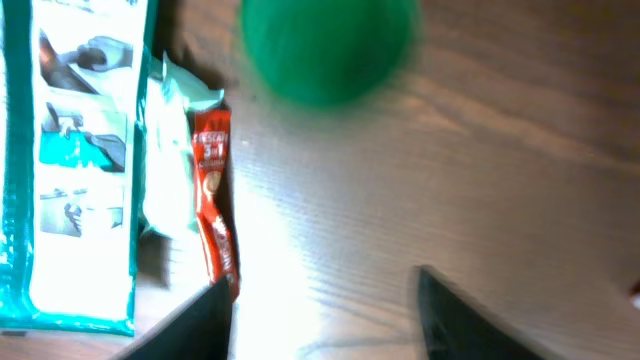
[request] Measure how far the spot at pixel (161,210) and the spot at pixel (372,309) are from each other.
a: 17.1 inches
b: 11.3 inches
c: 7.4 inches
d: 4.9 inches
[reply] c
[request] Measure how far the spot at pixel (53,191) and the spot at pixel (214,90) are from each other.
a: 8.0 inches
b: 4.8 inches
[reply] b
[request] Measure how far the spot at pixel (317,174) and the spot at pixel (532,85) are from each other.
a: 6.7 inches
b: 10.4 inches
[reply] a
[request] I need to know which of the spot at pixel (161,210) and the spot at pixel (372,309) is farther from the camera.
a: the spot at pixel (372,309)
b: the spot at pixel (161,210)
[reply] a
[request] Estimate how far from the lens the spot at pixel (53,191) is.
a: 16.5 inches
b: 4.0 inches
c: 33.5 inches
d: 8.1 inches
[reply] d
